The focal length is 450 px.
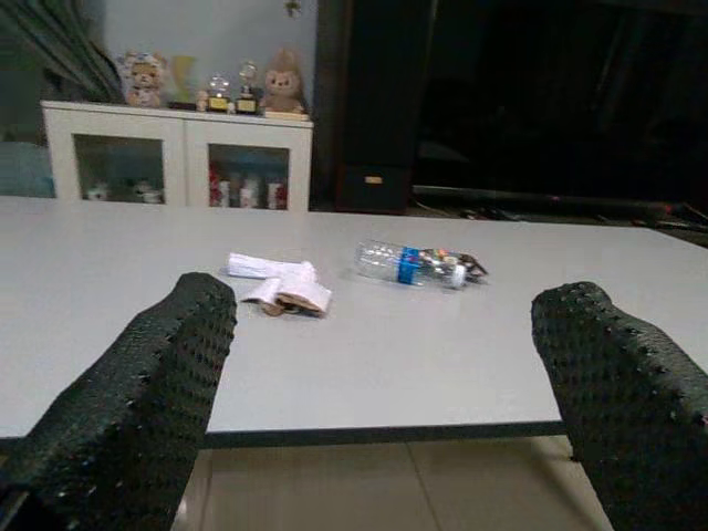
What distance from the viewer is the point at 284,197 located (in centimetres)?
137.8

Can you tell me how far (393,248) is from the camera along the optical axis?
61.8 centimetres

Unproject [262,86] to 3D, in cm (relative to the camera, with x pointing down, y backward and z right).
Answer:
(-59.1, -151.5, -30.2)

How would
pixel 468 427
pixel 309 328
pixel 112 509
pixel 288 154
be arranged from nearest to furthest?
pixel 112 509, pixel 468 427, pixel 309 328, pixel 288 154

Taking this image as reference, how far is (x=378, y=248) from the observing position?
2.034 ft

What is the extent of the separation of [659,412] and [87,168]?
1.468 meters

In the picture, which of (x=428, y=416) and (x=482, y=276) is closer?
(x=428, y=416)

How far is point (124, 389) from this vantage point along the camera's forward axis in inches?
2.36

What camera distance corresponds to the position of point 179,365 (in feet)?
0.236

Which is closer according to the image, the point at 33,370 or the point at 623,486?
the point at 623,486

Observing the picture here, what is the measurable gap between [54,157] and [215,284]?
4.525 feet

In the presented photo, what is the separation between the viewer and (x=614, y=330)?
7.6 cm

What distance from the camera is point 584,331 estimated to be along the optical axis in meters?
0.083

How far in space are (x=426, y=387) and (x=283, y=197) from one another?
1072 millimetres

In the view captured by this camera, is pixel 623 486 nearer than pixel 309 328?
Yes

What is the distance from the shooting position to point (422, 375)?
408mm

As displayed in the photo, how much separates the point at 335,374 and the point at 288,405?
0.061m

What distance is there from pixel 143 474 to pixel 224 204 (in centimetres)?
137.2

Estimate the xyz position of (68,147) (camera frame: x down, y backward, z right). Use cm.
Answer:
(-30.5, -119.7, -76.2)

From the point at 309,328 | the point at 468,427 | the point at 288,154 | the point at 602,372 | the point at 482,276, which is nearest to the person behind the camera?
the point at 602,372

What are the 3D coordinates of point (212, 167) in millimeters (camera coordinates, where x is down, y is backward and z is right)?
(-274, -1310, -407)

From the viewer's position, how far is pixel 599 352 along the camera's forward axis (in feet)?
0.258
